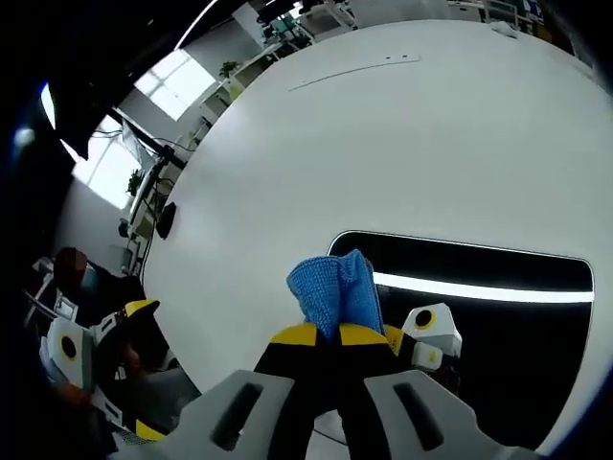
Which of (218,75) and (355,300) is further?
(218,75)

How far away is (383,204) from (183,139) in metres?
4.848

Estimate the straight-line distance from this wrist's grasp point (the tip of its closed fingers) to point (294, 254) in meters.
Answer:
0.070

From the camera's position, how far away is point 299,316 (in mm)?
151

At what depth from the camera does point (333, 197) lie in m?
0.184

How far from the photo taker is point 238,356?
6.34 inches

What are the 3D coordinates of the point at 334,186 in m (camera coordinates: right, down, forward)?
(0.016, -0.044, 0.190)

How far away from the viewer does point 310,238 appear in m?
0.178

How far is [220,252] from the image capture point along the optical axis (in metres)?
0.238

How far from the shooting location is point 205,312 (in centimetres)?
20.9

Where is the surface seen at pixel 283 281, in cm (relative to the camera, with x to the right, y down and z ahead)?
(-3.0, 4.3, 17.3)

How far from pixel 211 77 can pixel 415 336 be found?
5.403m

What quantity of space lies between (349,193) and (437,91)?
195 mm

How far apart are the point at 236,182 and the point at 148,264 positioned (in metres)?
0.419

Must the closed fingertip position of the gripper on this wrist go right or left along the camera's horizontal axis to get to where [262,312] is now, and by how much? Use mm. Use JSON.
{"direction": "left", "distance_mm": 62}

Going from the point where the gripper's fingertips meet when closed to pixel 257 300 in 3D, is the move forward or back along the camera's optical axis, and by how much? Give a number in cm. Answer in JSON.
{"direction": "forward", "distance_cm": 5.0}

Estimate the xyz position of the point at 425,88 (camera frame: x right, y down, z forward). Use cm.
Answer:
(14.5, -19.4, 19.1)

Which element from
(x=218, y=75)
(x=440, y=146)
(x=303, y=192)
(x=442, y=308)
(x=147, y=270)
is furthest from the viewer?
(x=218, y=75)

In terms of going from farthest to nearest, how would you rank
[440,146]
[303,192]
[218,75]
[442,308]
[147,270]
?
[218,75]
[147,270]
[303,192]
[440,146]
[442,308]

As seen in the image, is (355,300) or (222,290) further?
(222,290)

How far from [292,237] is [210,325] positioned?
15.0 cm

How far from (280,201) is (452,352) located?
20.9 cm

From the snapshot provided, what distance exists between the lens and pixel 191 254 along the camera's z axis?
0.284 m

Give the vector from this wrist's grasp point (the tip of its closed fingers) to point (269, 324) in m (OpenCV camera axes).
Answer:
(-0.054, 0.025, 0.033)

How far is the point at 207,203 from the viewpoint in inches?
12.77

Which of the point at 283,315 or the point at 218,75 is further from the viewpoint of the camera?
the point at 218,75

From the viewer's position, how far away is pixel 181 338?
0.712 feet
